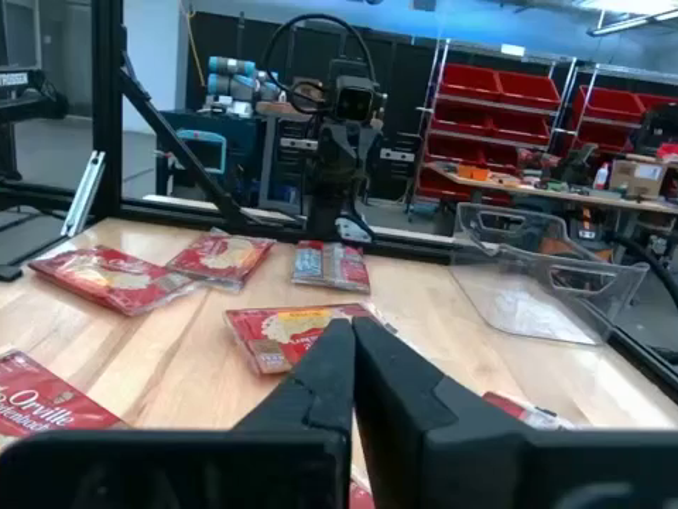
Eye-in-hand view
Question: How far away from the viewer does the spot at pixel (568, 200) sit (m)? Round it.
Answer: 3.01 m

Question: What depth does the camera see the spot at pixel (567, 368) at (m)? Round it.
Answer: 0.50 m

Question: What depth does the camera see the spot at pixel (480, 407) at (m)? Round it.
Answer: 0.07 m

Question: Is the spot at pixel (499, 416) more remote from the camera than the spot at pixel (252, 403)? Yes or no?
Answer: no

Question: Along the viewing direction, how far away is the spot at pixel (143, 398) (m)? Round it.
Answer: 0.34 m

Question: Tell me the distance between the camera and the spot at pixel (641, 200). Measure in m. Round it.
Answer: 3.24 m

